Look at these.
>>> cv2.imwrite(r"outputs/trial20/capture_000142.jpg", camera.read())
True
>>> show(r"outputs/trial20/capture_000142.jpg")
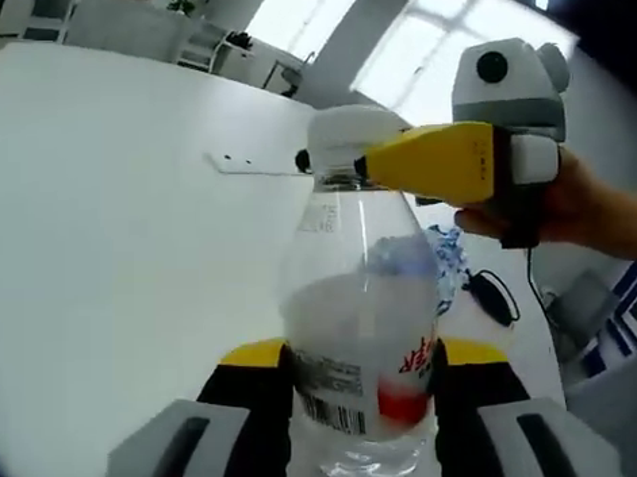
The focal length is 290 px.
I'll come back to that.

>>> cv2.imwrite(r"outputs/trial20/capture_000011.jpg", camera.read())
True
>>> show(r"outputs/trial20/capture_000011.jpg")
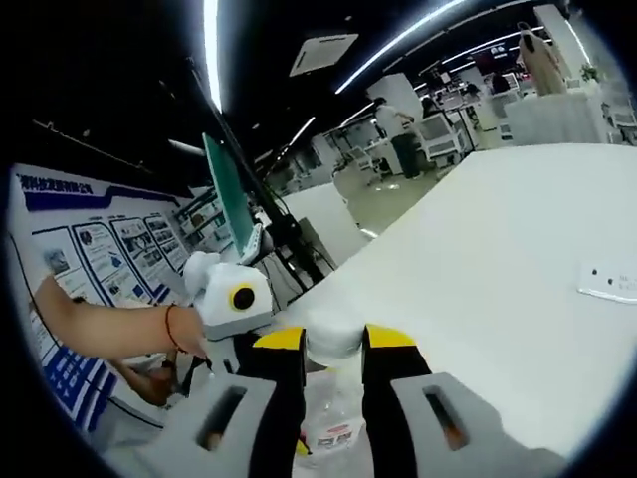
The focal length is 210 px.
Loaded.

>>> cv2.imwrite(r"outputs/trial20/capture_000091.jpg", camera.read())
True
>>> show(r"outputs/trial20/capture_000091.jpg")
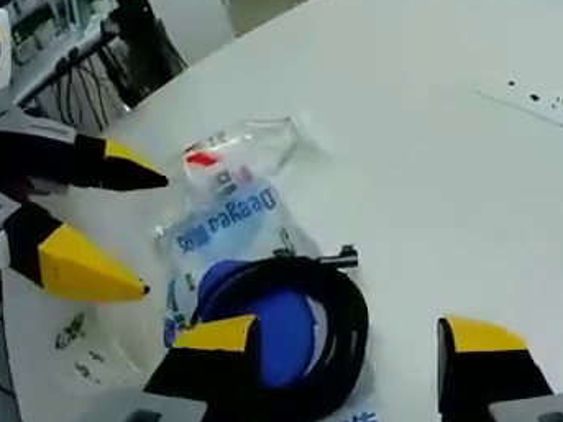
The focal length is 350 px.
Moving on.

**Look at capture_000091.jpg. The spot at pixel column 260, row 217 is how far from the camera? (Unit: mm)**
Approx. 265 mm.

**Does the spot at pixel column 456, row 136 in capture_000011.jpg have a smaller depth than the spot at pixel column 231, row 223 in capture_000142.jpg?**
No.

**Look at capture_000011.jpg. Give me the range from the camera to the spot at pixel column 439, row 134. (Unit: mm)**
Approx. 2167 mm.

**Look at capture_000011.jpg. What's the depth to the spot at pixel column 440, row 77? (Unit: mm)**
Approx. 2141 mm.

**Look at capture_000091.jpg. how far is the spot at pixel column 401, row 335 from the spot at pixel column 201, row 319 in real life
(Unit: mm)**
Approx. 128 mm.

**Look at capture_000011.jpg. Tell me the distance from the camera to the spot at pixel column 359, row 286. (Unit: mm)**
Approx. 379 mm.

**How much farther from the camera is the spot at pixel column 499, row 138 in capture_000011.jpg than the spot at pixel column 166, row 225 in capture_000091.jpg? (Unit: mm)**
2461 mm.

